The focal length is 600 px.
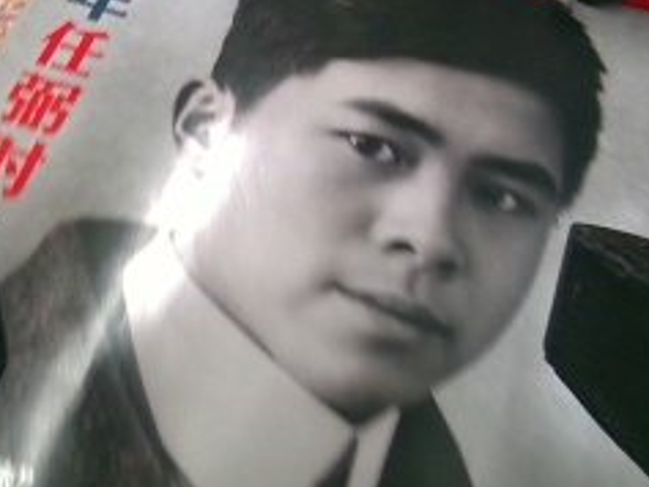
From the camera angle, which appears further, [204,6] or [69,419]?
[204,6]

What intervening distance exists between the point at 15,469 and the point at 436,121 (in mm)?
133

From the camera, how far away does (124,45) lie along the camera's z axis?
0.541ft

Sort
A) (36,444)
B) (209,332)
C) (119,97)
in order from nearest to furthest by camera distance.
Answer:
1. (36,444)
2. (209,332)
3. (119,97)

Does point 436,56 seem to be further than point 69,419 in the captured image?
Yes

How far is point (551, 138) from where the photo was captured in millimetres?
173

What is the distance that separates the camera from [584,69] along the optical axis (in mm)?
184

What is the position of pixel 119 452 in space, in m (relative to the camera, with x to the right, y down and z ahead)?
(-0.045, 0.046, 0.124)

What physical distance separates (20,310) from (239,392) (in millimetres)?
54

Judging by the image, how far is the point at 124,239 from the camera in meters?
0.142

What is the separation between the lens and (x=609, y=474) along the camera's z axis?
13.5 cm

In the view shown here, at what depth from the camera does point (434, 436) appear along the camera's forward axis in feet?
0.456

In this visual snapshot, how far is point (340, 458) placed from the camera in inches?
5.23

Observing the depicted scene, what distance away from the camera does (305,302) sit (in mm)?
143

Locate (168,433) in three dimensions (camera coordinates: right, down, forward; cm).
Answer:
(-3.5, 4.2, 12.7)

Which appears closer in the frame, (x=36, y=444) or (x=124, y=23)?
(x=36, y=444)

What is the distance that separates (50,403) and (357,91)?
4.44 inches

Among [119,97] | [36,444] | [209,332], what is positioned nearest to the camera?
[36,444]

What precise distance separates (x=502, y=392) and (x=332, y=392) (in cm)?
4.0

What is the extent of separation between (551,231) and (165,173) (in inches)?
3.98

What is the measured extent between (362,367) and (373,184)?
0.048 metres

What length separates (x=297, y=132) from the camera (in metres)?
0.161

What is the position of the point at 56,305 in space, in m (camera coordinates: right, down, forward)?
(-0.063, 0.014, 0.132)
